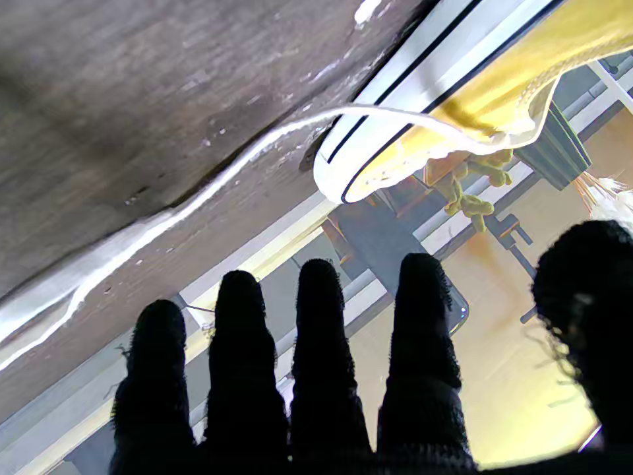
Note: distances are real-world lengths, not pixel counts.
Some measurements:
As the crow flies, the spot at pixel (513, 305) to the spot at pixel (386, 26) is 56.6 cm.
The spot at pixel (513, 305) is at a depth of 59.6 cm.
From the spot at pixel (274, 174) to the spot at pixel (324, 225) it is 29.3 cm.
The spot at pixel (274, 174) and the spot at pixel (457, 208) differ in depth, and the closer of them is the spot at pixel (274, 174).
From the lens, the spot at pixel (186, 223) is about 22.0 cm away.
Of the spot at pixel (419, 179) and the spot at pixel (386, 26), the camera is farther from the spot at pixel (419, 179).
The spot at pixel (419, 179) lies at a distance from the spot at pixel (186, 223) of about 44.6 cm.
